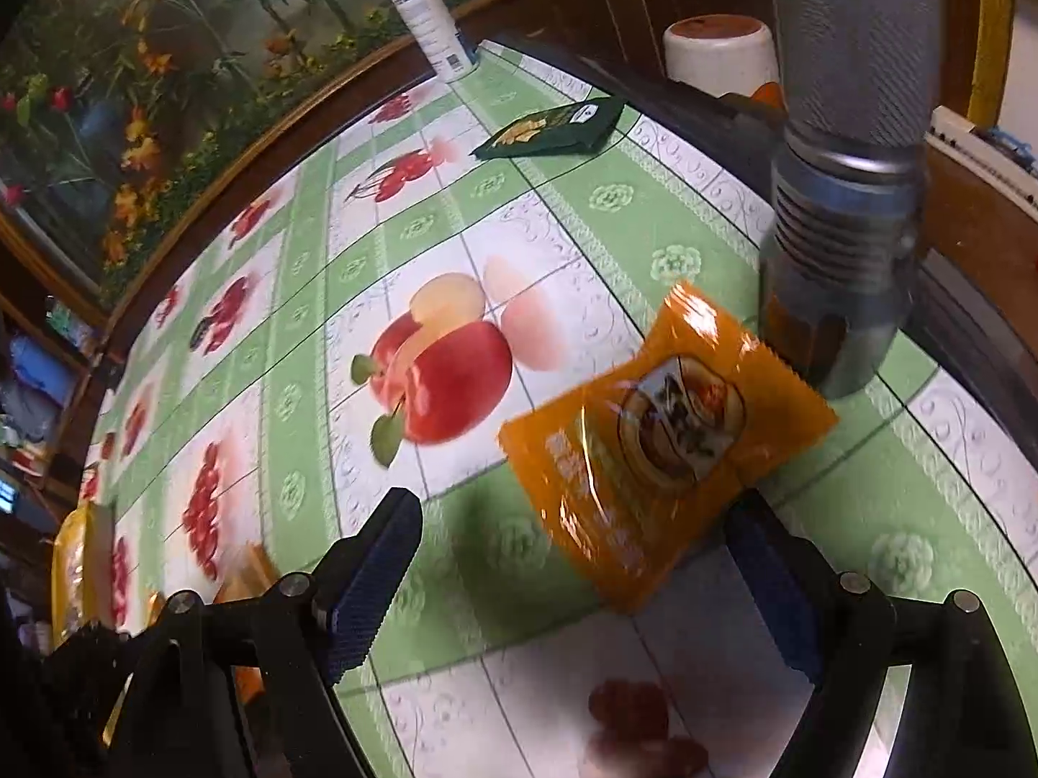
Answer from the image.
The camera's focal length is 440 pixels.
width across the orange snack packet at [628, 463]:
0.049 metres
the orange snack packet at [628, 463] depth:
0.116 metres
